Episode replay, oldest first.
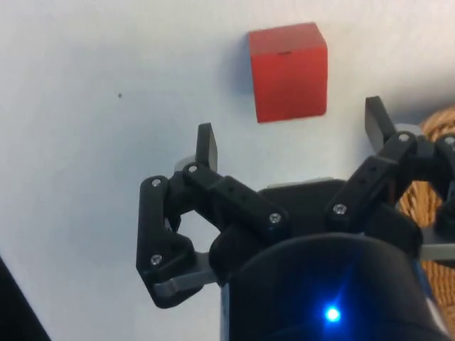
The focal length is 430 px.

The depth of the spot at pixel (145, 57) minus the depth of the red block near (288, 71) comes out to 2 in.
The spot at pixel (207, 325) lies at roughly 20 in from the camera.
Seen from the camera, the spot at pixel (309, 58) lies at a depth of 11 in.
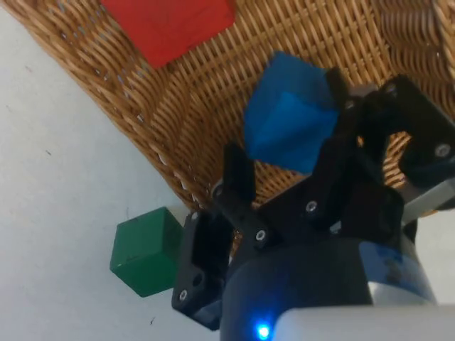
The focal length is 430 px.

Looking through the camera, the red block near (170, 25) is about 8 in away.
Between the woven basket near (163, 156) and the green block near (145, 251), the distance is 5 in.
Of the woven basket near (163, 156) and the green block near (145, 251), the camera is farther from the green block.
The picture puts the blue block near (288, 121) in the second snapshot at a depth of 9 in.
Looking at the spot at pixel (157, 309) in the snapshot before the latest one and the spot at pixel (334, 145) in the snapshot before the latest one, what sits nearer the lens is the spot at pixel (334, 145) in the snapshot before the latest one.
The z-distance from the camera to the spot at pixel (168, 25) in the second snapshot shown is 8 in.
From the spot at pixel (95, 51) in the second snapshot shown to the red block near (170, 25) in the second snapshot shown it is 2 in.
